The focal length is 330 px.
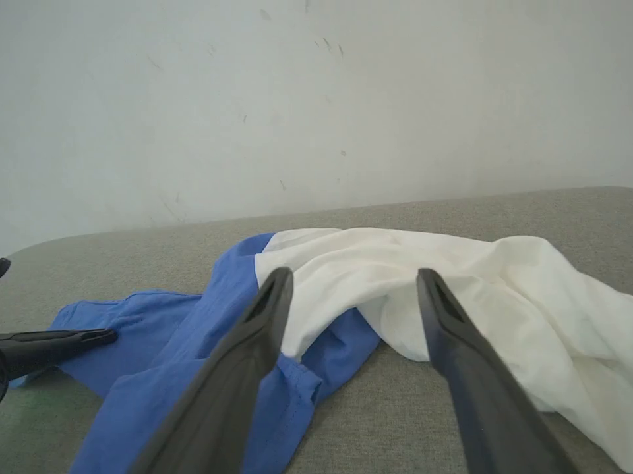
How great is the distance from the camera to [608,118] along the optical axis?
406mm

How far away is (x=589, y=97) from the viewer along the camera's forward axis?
399 mm

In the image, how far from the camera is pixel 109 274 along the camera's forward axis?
0.44 m

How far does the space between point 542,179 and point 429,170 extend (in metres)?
0.18

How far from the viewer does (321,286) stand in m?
0.25

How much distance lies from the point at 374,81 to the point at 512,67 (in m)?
0.19

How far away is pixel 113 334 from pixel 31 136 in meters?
0.58

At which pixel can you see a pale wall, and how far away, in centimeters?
[358,99], 48.2 centimeters

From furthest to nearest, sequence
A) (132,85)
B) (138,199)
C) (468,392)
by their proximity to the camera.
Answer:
(138,199) → (132,85) → (468,392)

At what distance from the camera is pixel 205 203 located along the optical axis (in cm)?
66.8

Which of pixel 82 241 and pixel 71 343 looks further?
pixel 82 241

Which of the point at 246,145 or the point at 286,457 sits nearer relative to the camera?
the point at 286,457

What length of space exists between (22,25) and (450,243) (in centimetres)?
72.4

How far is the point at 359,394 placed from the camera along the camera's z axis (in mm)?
217

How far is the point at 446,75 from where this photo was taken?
0.43 metres

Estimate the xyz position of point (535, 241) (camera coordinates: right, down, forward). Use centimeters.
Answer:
(14.9, 0.3, 20.7)

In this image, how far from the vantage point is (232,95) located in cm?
52.7

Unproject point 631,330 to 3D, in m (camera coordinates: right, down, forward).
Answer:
(0.160, 0.048, 0.145)
